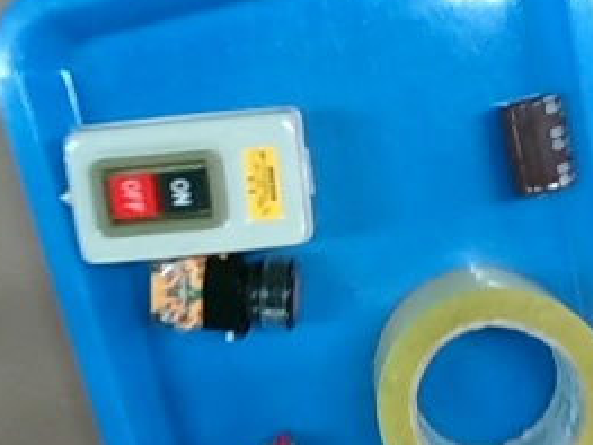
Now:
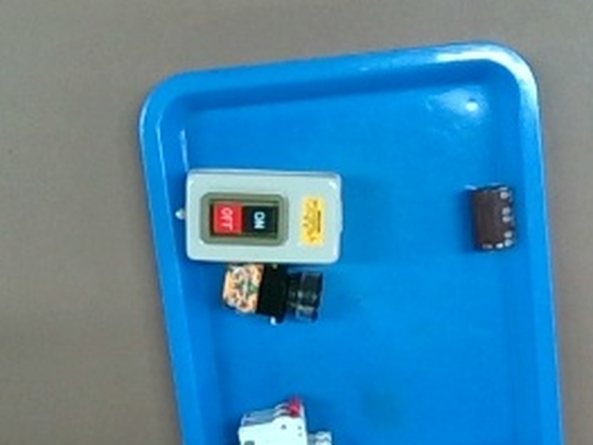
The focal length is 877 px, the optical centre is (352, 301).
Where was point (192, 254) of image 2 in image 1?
[91, 255]
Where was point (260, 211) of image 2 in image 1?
[180, 178]
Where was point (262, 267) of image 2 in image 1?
[203, 261]
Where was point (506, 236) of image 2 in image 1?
[560, 170]
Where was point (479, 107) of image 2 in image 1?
out of view
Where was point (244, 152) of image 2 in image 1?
[159, 93]
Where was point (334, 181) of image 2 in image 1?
[290, 120]
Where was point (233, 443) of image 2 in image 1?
out of view
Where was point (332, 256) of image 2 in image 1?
[301, 233]
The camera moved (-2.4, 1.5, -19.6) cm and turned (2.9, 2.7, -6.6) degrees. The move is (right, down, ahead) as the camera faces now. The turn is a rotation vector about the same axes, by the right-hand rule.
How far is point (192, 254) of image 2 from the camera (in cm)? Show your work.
Match in image 1: (91, 255)
Lens distortion: small
Corrected for the turn = (91, 255) rotated by (-2.9, -2.7, 6.6) degrees = (51, 267)
Shift in x = 51 - 192 = -141 px
Pixels from centre = 51 - 352 = -301 px
Depth = (focal length * move right - pixels from centre * move ahead) / shift = (877 * (-2.4) - (-301) * (-19.6)) / (-141) = (-2104.8 - 5899.6) / (-141) = -8004.4 / (-141) = 56.8 cm
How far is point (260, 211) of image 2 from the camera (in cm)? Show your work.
Match in image 1: (180, 178)
Lens distortion: small
Corrected for the turn = (180, 178) rotated by (-2.9, -2.7, 6.6) degrees = (151, 201)
Shift in x = 151 - 260 = -109 px
Pixels from centre = 151 - 352 = -201 px
Depth = (focal length * move right - pixels from centre * move ahead) / shift = (877 * (-2.4) - (-201) * (-19.6)) / (-109) = (-2104.8 - 3939.6) / (-109) = -6044.4 / (-109) = 55.5 cm
